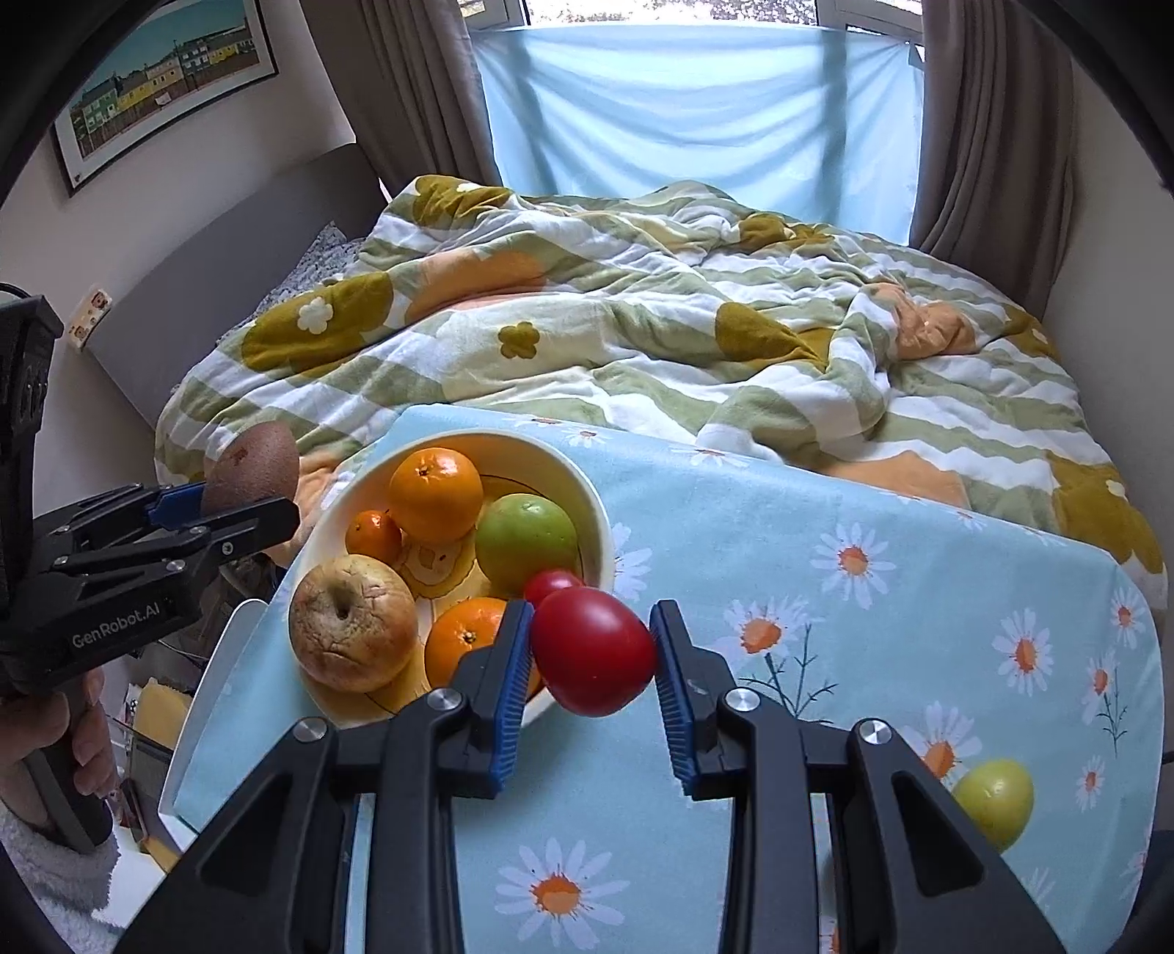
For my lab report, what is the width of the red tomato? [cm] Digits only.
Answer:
2.8
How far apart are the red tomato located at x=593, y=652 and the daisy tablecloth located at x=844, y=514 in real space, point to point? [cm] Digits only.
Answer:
21.7
